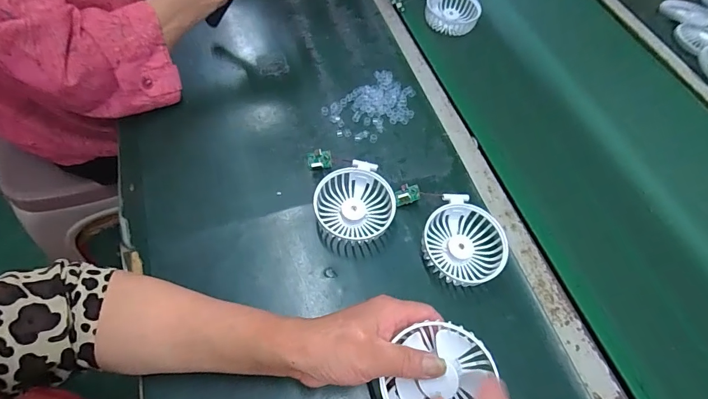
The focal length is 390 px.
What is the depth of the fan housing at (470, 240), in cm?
43.4
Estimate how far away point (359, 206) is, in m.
0.435
